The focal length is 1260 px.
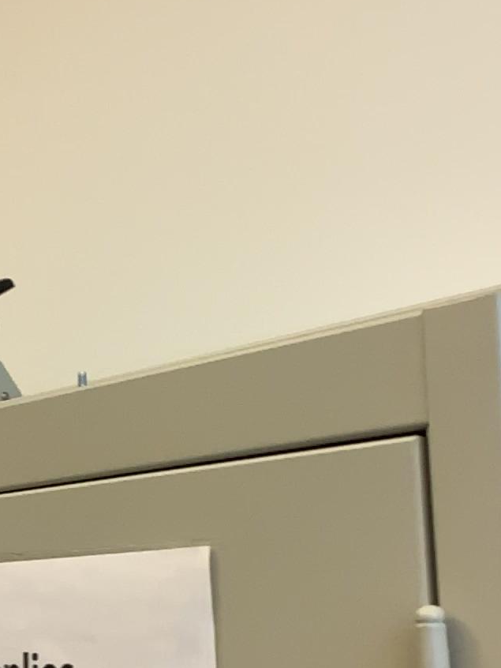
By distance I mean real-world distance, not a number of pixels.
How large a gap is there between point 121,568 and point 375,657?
13cm

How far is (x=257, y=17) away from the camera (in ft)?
4.05

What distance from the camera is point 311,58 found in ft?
3.87

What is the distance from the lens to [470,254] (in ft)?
3.40

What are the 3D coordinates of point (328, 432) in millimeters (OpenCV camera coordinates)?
(27, 34, 442)

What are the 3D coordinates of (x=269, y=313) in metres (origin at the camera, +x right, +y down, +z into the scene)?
(0.02, -0.02, 1.16)

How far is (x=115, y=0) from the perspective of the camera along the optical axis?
138 cm

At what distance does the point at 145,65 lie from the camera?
4.38 feet

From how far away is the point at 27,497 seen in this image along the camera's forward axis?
54cm

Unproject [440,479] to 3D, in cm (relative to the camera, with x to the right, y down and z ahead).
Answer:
(6, 5, 41)

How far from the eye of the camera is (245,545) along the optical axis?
0.46 meters

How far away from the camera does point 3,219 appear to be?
1.47 meters

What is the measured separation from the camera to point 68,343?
1350 millimetres
